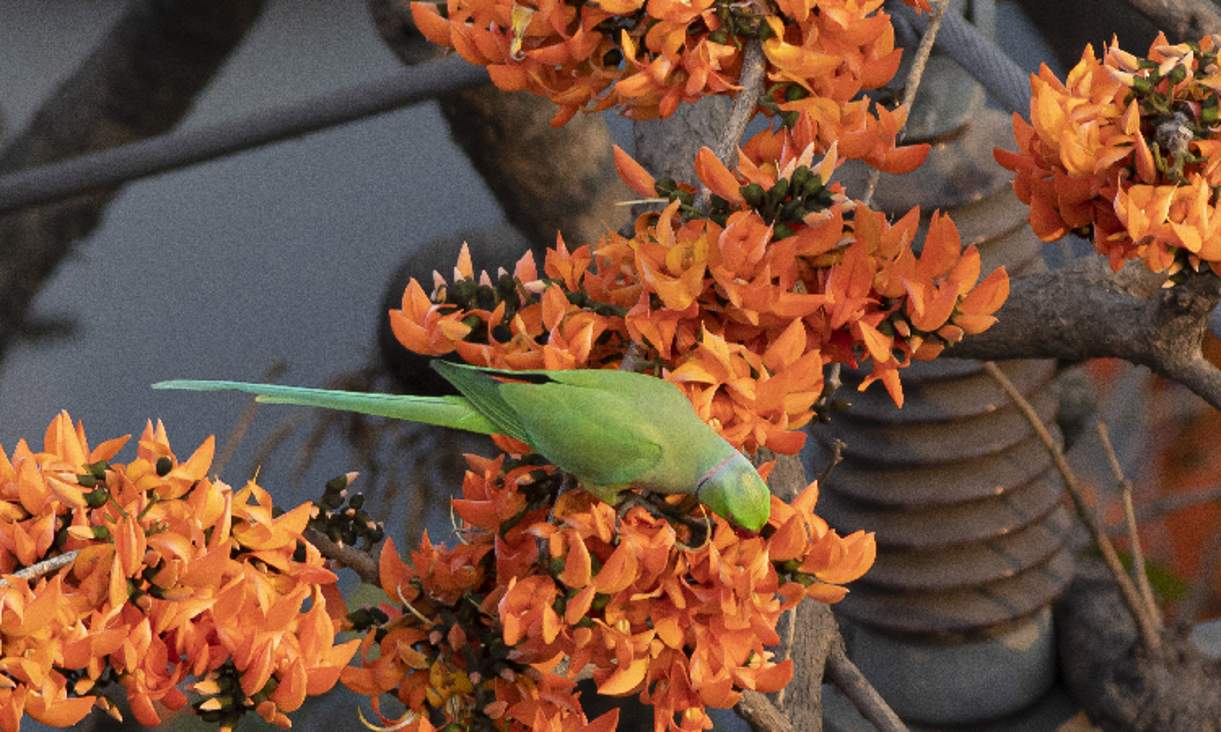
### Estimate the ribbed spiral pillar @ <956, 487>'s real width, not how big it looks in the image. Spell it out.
Sixteen centimetres.

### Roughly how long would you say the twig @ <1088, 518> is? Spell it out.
Twenty-one centimetres.

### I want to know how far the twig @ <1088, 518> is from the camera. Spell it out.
One hundred one centimetres.

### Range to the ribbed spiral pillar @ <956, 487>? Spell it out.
One hundred two centimetres.

